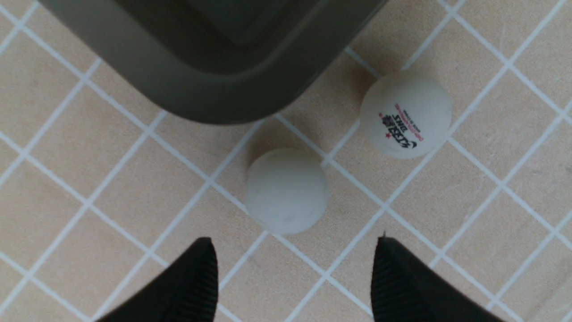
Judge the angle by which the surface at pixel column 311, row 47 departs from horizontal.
5 degrees
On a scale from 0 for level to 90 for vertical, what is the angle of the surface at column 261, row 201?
26 degrees
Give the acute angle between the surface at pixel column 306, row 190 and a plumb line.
68 degrees
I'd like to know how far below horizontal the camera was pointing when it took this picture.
85 degrees
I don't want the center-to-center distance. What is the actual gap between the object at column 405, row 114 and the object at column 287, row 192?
1.0 inches
